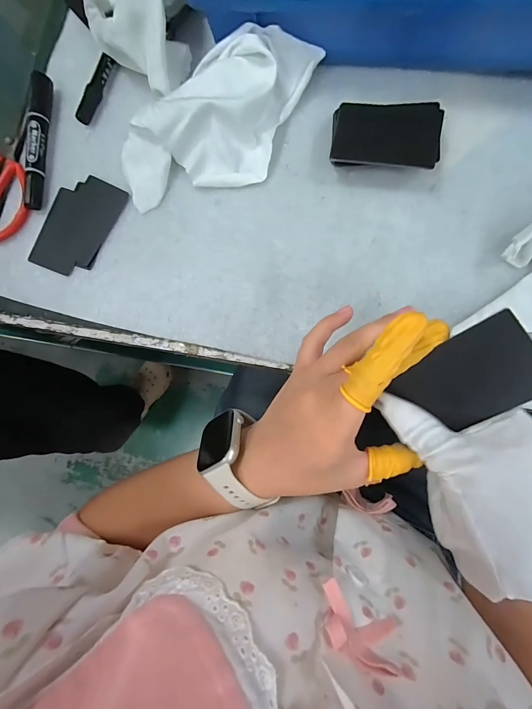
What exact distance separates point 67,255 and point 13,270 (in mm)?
64

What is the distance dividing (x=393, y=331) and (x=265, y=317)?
145 millimetres

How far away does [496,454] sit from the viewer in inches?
6.98

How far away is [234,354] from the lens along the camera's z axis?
0.981ft

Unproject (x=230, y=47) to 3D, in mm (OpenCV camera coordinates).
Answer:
(-31, -268, 284)

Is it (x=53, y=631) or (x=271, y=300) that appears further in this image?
(x=271, y=300)

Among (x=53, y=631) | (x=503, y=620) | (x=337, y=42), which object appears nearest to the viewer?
(x=53, y=631)

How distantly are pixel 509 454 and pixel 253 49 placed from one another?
363mm

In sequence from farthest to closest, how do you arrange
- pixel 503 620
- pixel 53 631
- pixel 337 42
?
pixel 337 42, pixel 503 620, pixel 53 631

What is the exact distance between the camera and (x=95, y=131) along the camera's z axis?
13.30 inches

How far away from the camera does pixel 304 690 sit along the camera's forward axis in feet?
0.503

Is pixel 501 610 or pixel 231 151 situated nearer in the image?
pixel 501 610

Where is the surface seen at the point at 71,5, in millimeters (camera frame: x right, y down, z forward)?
(-215, -386, 360)

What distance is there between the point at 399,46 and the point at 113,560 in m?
0.454

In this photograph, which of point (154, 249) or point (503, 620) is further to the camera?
point (154, 249)

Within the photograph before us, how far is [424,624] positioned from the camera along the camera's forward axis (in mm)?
187

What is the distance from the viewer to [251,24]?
0.277 m

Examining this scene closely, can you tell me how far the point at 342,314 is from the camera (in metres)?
0.223

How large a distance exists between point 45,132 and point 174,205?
16.0 cm

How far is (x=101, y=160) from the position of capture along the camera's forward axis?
332 millimetres

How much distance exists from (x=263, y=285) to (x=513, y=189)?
8.80 inches

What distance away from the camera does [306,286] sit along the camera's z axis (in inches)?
11.56

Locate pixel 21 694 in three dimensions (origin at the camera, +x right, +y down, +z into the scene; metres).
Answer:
(-0.099, 0.138, 0.132)
